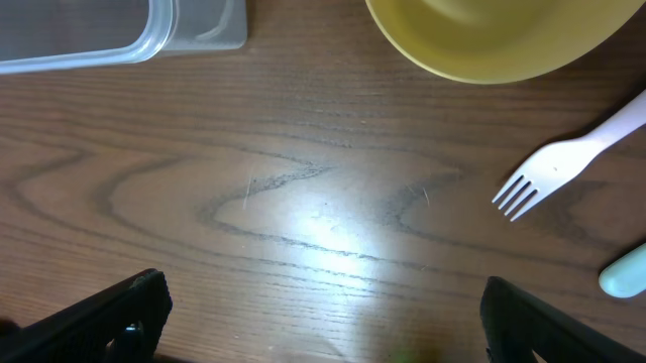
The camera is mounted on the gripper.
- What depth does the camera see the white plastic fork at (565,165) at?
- 18 centimetres
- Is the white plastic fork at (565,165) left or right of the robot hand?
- Right
